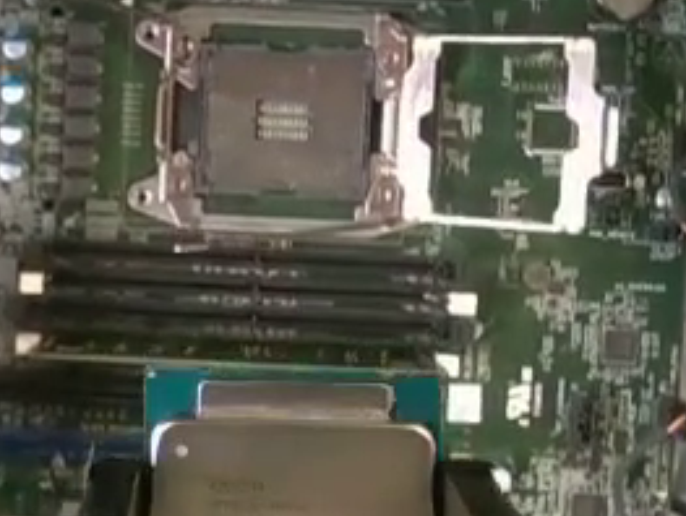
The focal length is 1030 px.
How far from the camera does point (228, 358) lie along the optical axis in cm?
35.3

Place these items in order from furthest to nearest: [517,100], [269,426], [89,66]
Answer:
1. [517,100]
2. [89,66]
3. [269,426]

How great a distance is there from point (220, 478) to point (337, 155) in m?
0.208

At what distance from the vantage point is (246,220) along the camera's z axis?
354 mm

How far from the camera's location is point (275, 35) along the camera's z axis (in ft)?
1.143

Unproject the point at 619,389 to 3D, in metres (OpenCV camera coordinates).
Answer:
(0.096, 0.046, 0.381)

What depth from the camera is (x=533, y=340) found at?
374 mm

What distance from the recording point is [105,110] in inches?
13.55

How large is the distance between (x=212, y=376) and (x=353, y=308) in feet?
0.656

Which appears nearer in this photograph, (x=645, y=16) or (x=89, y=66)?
(x=89, y=66)

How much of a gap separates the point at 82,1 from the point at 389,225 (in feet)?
0.428

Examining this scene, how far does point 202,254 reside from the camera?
13.88 inches

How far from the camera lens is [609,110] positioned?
331mm

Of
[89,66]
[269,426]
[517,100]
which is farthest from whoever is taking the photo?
[517,100]

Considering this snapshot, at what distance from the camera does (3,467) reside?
33.4 cm

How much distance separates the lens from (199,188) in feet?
1.142

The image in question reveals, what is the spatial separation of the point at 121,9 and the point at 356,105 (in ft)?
0.284

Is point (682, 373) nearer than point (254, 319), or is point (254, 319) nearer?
point (254, 319)

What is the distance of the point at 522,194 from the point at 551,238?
0.061ft

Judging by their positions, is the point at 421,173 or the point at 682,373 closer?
the point at 421,173

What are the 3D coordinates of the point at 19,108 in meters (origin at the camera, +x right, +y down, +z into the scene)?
(-0.110, -0.051, 0.340)

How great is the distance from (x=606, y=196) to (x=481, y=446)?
9.8 cm

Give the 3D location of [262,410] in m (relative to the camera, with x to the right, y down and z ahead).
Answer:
(-0.013, 0.023, 0.160)
